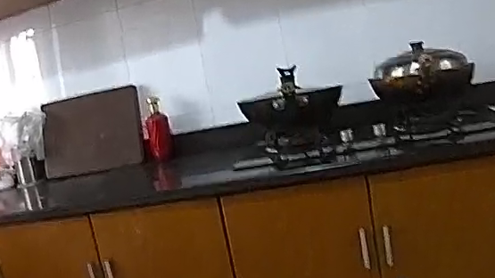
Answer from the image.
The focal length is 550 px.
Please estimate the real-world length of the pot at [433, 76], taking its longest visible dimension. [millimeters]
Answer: 265 mm
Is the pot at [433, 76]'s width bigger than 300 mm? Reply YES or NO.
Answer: NO
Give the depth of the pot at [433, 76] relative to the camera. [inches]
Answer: 56.7 in
